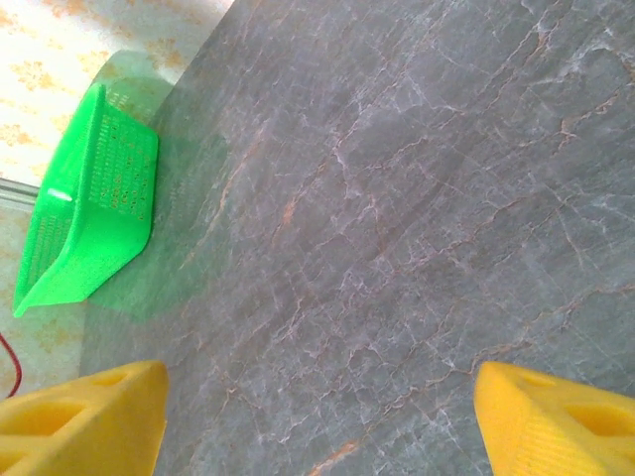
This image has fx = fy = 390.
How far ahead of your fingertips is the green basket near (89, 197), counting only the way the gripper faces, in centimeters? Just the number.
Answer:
34.6
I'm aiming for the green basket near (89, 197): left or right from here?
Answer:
left
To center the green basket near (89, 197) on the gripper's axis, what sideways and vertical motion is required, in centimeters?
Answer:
left by 26.6, down by 8.2
